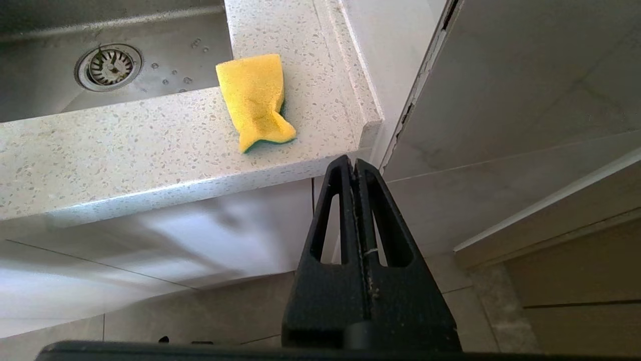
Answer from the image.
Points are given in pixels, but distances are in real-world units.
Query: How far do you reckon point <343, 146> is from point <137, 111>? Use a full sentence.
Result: The 3D distance between point <343, 146> and point <137, 111> comes to 18.8 cm.
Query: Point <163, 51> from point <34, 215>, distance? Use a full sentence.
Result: The Euclidean distance from point <163, 51> to point <34, 215> measures 48.0 cm.
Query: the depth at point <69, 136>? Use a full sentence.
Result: The camera is separated from point <69, 136> by 27.7 cm.
